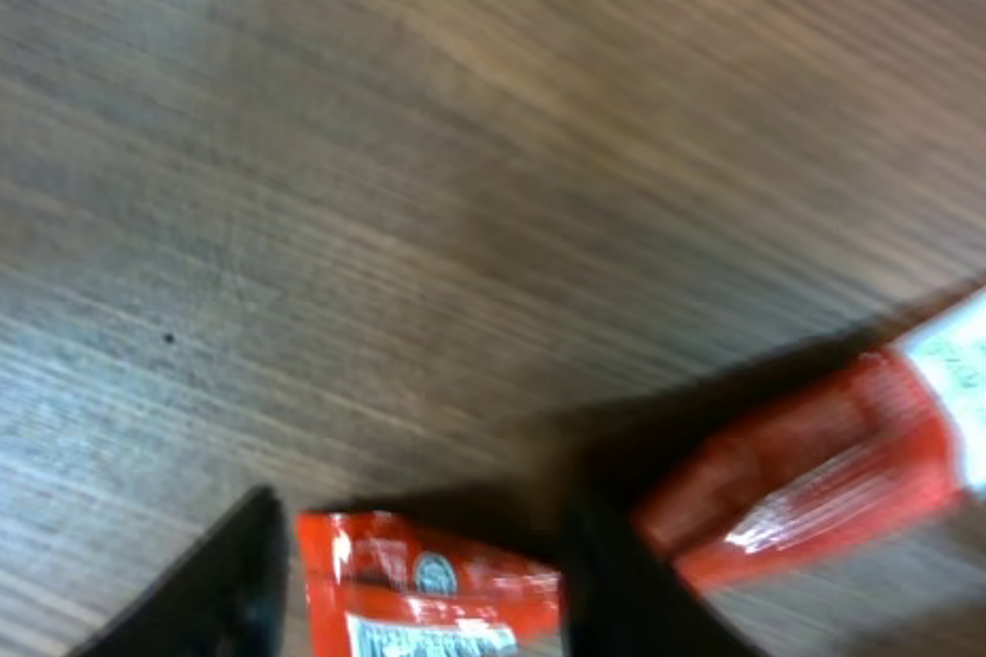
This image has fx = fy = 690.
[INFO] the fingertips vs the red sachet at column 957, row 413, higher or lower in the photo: lower
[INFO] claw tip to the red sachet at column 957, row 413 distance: 96 millimeters
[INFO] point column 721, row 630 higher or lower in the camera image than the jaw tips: lower
